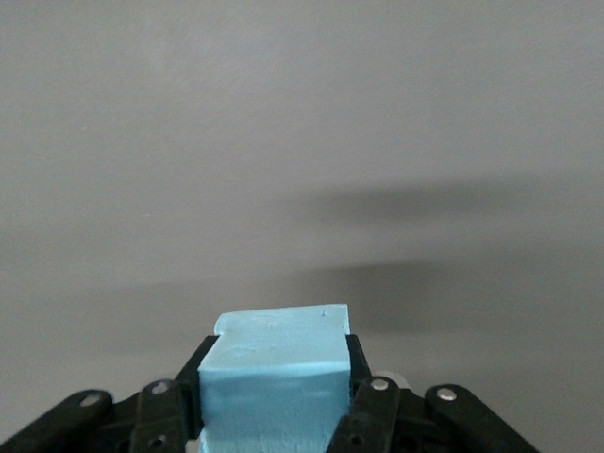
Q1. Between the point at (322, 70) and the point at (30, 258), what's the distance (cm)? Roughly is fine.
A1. around 31 cm

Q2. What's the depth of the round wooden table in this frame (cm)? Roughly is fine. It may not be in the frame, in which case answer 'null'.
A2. null

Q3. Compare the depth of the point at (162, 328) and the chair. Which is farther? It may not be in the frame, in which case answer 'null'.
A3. null

